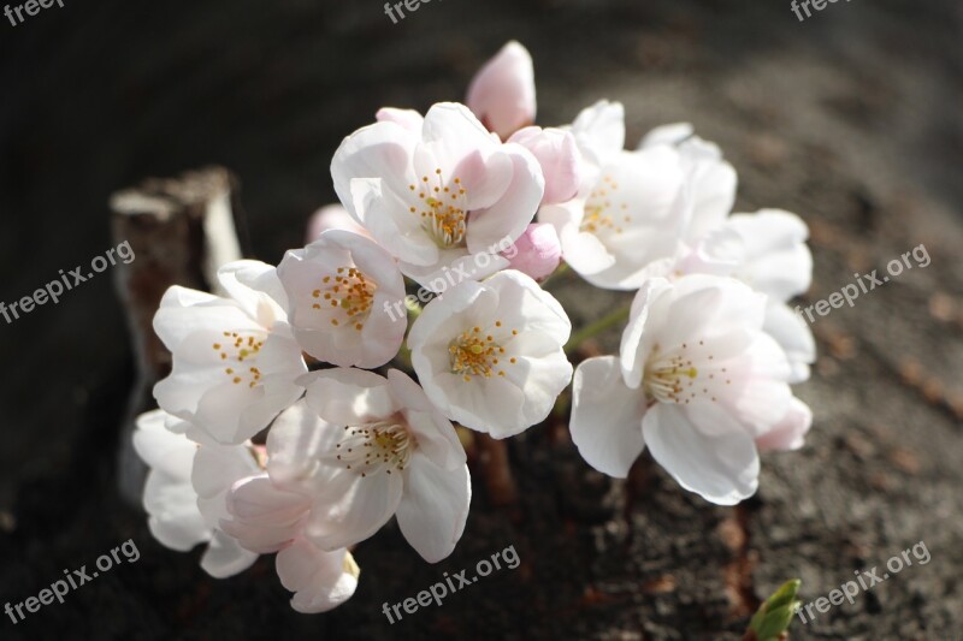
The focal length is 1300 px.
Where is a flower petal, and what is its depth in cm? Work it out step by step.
Location: (702, 455)
Opposite edges: (643, 419), (756, 487)
Size in the image = √((756 - 643)² + (487 - 419)²) = 132 px
True size ≈ 2.0 cm
Distance from the camera = focal length × true size / size in the image = 1300 × 2.0 / 132 = 19.7 cm
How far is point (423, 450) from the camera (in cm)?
18.8
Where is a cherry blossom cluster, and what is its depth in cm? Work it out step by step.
Location: (482, 340)
Opposite edges: (140, 451), (799, 220)
Size in the image = √((799 - 140)² + (451 - 220)²) = 698 px
True size ≈ 10.3 cm
Distance from the camera = focal length × true size / size in the image = 1300 × 10.3 / 698 = 19.2 cm
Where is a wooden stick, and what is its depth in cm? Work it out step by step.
Location: (159, 263)
Opposite edges: (120, 492), (190, 172)
Size in the image = √((190 - 120)² + (492 - 172)²) = 328 px
True size ≈ 6.2 cm
Distance from the camera = focal length × true size / size in the image = 1300 × 6.2 / 328 = 24.6 cm
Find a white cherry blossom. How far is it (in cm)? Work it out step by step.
Location: (689, 389)
Opposite edges: (580, 451), (775, 343)
Size in the image = √((775 - 580)² + (451 - 343)²) = 223 px
True size ≈ 3.4 cm
Distance from the camera = focal length × true size / size in the image = 1300 × 3.4 / 223 = 19.8 cm
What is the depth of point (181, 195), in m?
0.251
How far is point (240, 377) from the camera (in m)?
0.192
